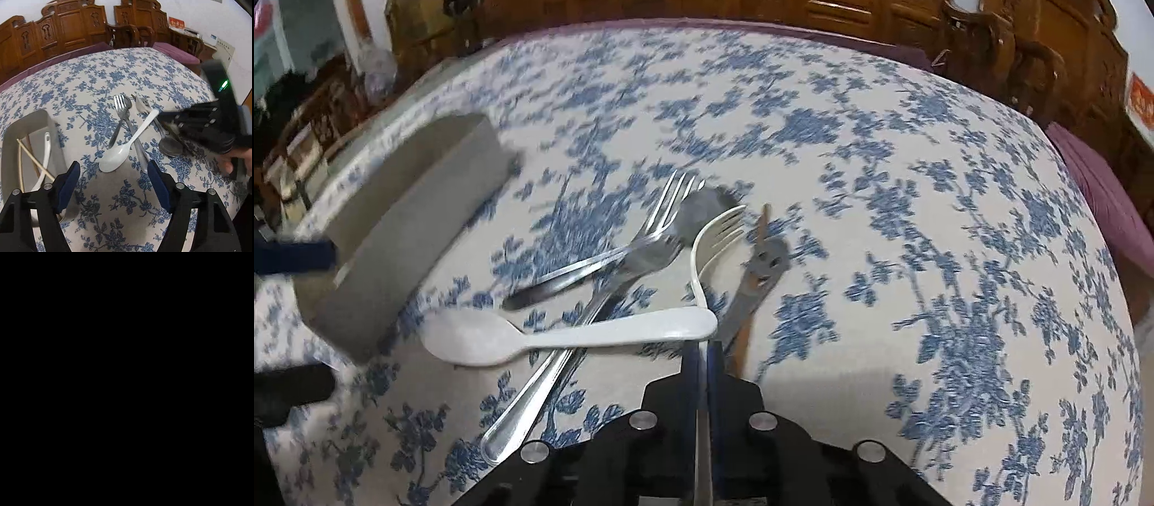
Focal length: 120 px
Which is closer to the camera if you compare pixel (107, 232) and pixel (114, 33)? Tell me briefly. Should be pixel (107, 232).
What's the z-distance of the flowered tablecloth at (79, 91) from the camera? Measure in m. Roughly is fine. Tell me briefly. About 0.31 m.
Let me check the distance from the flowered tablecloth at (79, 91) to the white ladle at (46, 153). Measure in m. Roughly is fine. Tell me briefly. My estimate is 0.20 m.
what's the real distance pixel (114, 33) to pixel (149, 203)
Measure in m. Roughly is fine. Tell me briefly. About 1.13 m apart.
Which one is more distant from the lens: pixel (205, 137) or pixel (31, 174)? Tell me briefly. Pixel (31, 174) lies farther out.
